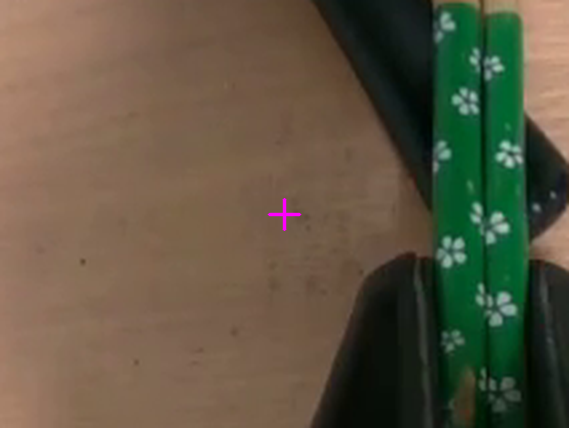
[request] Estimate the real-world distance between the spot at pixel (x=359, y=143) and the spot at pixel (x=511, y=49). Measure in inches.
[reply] Around 1.5 in, point to point.
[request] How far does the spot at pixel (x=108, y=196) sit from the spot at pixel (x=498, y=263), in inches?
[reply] I get 3.3 in.
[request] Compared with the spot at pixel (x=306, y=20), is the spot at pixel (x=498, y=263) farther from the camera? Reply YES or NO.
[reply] NO.
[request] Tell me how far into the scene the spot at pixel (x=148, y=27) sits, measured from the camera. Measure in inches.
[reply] 7.2 in or so.
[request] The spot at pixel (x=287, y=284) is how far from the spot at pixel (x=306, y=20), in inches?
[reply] My estimate is 2.1 in.
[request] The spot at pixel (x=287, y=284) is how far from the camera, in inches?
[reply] Around 6.4 in.
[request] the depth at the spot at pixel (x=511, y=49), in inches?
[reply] 5.6 in or so.
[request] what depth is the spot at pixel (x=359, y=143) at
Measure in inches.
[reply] 6.6 in or so.
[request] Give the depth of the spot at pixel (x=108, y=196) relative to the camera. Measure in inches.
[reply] Its depth is about 6.9 in.
